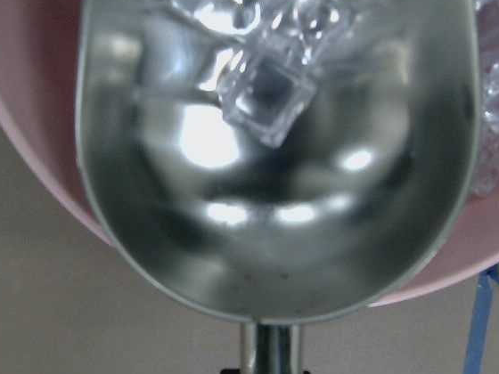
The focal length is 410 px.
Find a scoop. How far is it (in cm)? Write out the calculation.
Pixel: (272, 239)
Edges: (82, 172), (471, 172)
Size in the image = 471 - 82 = 389 px
Real size ≈ 10.4 cm
Distance = focal length · real size / size in the image = 410 · 10.4 / 389 = 11.0 cm
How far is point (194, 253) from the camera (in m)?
0.12
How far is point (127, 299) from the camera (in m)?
0.22
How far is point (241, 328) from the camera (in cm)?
10.8
